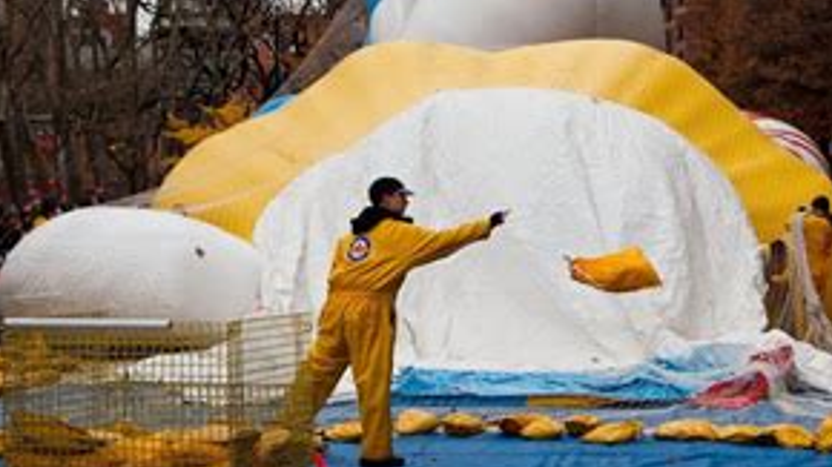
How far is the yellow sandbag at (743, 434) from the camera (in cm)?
1083.6
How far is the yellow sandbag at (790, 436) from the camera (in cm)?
1069.9
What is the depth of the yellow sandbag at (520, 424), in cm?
1120.3
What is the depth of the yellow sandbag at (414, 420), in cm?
1139.8
